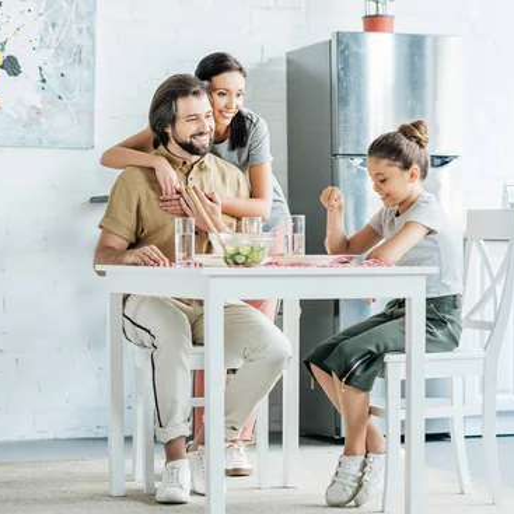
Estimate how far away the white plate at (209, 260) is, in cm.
547.1
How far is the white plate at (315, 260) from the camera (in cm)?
546.9
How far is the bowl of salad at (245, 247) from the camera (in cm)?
523.3
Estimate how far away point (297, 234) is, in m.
5.712
